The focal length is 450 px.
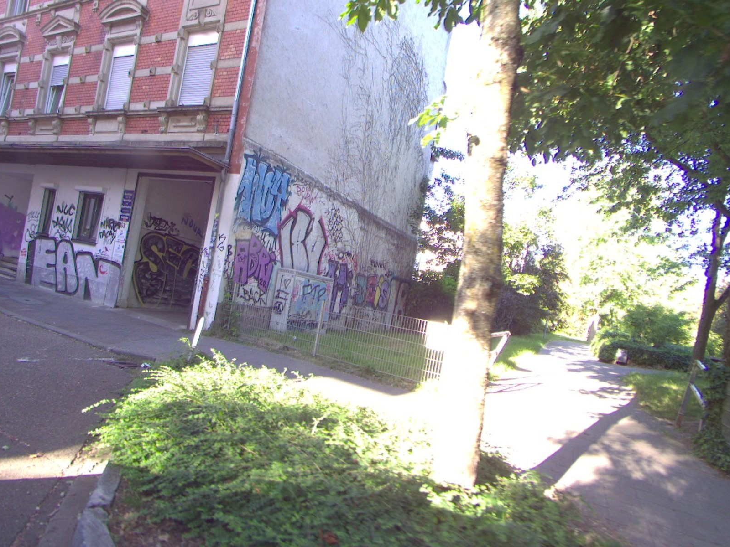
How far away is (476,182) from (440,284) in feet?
56.3

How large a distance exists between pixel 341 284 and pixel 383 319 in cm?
415

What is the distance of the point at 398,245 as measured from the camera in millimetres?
18236

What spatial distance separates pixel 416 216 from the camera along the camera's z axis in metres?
17.7

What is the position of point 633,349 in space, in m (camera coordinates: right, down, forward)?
(12.73, 3.50, 22.16)

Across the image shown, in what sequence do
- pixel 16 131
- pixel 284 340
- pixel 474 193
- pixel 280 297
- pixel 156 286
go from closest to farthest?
pixel 474 193
pixel 284 340
pixel 280 297
pixel 156 286
pixel 16 131

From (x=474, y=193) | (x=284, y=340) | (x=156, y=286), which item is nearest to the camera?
(x=474, y=193)

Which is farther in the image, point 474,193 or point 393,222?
point 393,222

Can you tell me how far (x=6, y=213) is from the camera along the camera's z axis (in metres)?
14.4

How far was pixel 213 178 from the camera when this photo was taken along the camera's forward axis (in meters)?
9.88

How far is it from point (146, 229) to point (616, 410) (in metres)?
11.5

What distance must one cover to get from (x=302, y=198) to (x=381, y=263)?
593 cm

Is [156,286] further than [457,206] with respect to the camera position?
No

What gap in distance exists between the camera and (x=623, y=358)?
72.2 ft

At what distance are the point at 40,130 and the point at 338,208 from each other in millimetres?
9213

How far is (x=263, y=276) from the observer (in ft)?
35.2

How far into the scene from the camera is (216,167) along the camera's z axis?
9311mm

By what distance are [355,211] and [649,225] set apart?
10.0 meters

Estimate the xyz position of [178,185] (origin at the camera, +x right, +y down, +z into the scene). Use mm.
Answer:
(-5100, -2307, 12060)

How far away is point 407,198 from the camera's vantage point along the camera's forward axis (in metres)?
18.6

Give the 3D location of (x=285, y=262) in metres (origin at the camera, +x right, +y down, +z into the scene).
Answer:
(-2.04, -0.27, 11.48)

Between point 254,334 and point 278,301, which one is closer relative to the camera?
point 254,334

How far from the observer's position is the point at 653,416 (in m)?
9.53
